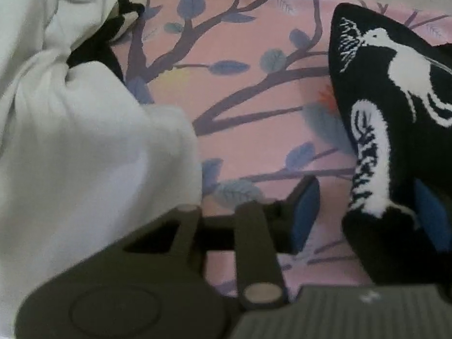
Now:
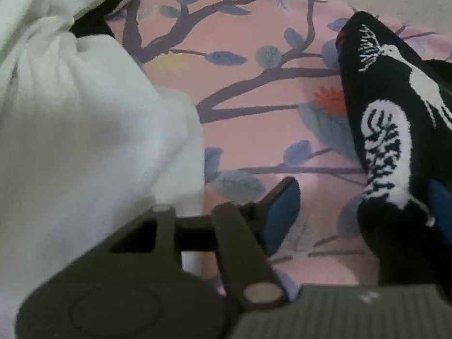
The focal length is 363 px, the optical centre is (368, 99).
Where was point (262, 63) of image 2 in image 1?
[265, 68]
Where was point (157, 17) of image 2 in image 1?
[161, 35]
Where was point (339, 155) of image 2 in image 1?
[344, 155]
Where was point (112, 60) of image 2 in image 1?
[100, 87]
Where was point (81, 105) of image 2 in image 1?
[74, 132]
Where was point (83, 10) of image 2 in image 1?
[79, 40]
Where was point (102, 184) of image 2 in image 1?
[98, 204]
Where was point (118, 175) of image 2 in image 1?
[112, 195]
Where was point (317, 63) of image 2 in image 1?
[323, 61]
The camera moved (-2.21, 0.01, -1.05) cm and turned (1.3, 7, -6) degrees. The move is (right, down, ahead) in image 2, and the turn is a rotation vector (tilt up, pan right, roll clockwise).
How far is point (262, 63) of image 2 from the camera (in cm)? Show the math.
Match in image 1: (265, 68)
Lens distortion: small
Corrected for the turn = (265, 68) rotated by (-1.3, -7, 6) degrees = (219, 62)
Disparity in x = 219 - 262 = -43 px
Pixels from centre = 219 - 368 = -149 px
Depth = (focal length * move right - pixels from centre * move ahead) / disparity = (363 * (-2.21) - (-149) * (-1.05)) / (-43) = (-802.23 - 156.45) / (-43) = -958.68 / (-43) = 22.3 cm
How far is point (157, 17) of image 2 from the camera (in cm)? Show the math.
Match in image 1: (161, 35)
Lens distortion: too large to triangulate
Estimated depth ≈ 22.3 cm
